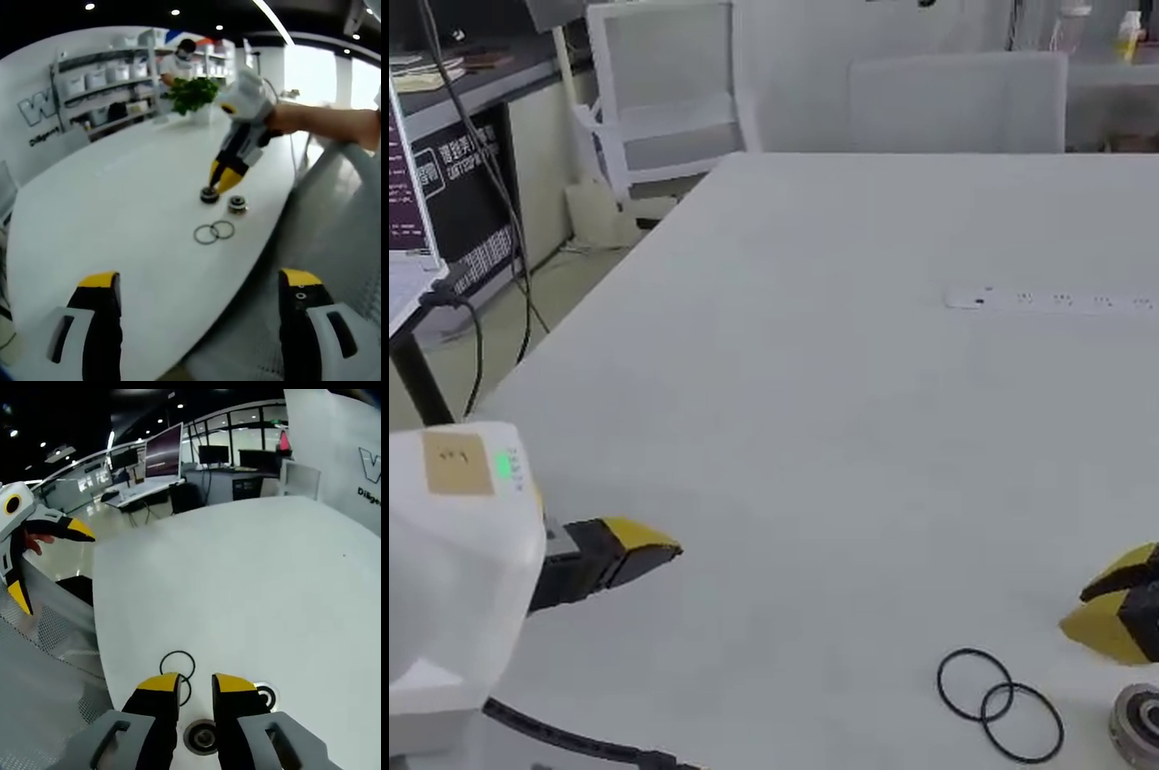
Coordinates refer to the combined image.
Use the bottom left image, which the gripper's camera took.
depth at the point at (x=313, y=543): 14.4 inches.
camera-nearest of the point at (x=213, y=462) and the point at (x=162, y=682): The point at (x=162, y=682).
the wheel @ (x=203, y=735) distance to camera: 4.1 inches.
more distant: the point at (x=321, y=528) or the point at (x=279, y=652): The point at (x=321, y=528).
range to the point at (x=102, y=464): 150.9 inches.
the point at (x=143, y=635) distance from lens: 8.8 inches.
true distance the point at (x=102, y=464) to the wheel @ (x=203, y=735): 236.7 inches.
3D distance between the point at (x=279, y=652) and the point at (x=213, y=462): 111.8 inches.
